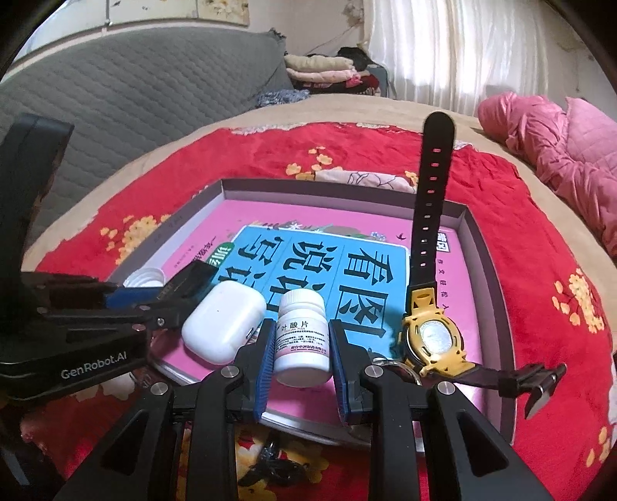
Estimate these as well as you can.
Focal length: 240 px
Input: How big is the depth gap between the yellow watch at (434, 339) and the white pill bottle at (303, 339) (centimeters)? Digits only.
Output: 2.0
Input: How big is the depth gap between the surface at (314, 279) and the surface at (294, 323) (centimeters)? Digits only.
Output: 7.8
Input: How big is the depth gap between the pink book at (455, 278) and the surface at (381, 369) (centimeters)? Digits only.
Output: 9.6
Input: How big is the depth gap between the surface at (479, 217) and the surface at (120, 333) (centimeters)? Digits only.
Output: 16.6
